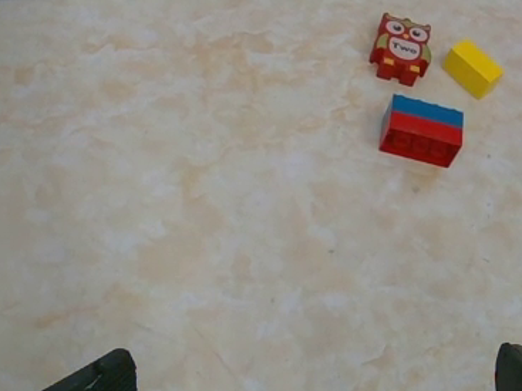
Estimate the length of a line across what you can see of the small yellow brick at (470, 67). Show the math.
Real size ≈ 5.2 cm
Edge pixels: (451, 50), (493, 87)
Apparent size = √((493 − 451)² + (87 − 50)²) = 56 px
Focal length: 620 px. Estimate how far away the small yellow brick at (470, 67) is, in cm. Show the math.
Depth = focal length × real size ÷ apparent size = 620 × 5.2 ÷ 56 = 57.6 cm
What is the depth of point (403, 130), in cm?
50.7
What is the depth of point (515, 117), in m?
0.582
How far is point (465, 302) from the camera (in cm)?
47.8
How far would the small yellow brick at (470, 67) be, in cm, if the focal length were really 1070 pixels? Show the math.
Depth = focal length × real size ÷ apparent size = 1070 × 5.2 ÷ 56 = 99.4 cm
